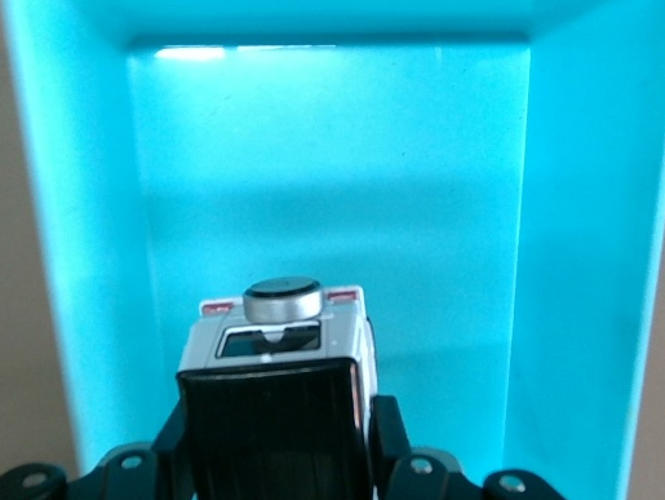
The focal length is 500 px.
How far into the scene is the surface at (610, 84), counting from the camera? In centimetres, please.
20.9 cm or so.
Could you tell me how far apart the surface at (610, 84) and the surface at (338, 375) really are? In centimetres, please.
approx 17.8 cm
Can you tell how far the surface at (366, 464) is from the camera? In centimetres, please.
It's 12.4 cm away.
i need the depth for the surface at (384, 87)
In centimetres, please.
That's 27.0 cm.
Report the depth value at the surface at (45, 218). In centimetres, please.
Its depth is about 18.3 cm.
How far are the surface at (366, 464) and the surface at (548, 54) from each other? In centimetres, please.
~22.3 cm
How much farther into the scene does the surface at (146, 389) lie than the surface at (338, 375)? In centimetres, please.
15.5 cm, approximately.
